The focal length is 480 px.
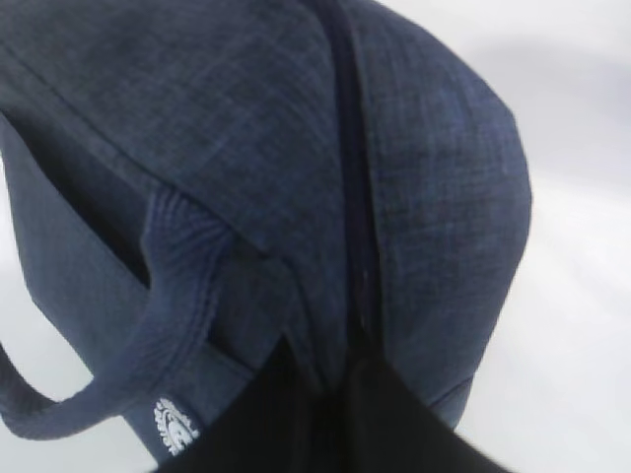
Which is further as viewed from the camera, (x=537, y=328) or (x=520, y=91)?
(x=520, y=91)

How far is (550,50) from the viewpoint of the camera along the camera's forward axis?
398 mm

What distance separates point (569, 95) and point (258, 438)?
38.0 centimetres

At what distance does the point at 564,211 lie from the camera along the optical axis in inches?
12.18

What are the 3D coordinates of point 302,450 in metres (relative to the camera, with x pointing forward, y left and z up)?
(0.066, 0.002, -0.031)

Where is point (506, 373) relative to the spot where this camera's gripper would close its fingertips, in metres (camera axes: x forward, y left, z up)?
(0.133, -0.096, -0.044)

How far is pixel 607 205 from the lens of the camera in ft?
1.020

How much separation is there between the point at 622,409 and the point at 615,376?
16 millimetres

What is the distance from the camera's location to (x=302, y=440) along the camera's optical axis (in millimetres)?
69

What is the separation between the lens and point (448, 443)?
67mm

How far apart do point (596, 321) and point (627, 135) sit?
0.500 ft

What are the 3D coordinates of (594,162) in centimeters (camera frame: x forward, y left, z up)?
(33.1, -18.8, 4.0)

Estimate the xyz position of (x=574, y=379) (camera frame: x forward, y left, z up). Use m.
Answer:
(0.251, -0.133, -0.082)

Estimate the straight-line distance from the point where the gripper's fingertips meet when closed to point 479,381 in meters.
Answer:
0.162

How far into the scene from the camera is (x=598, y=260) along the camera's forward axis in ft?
0.949

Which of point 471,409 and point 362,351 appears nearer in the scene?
point 362,351

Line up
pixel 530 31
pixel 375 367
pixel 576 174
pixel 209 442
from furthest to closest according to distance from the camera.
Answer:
pixel 530 31 > pixel 576 174 > pixel 375 367 > pixel 209 442

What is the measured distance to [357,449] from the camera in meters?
0.066

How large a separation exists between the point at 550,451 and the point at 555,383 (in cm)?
3.4

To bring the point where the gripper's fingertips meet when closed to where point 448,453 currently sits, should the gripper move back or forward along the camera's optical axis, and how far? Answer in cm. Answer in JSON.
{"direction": "back", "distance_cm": 5.5}

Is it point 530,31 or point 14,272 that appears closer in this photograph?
point 14,272

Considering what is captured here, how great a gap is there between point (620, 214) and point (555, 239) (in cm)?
4.9

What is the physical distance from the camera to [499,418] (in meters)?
0.241

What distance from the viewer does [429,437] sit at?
69mm

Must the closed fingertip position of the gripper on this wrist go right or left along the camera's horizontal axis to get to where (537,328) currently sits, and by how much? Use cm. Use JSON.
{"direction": "right", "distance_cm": 11.8}

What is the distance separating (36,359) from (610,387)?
0.981 ft

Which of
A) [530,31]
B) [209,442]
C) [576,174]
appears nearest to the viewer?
[209,442]
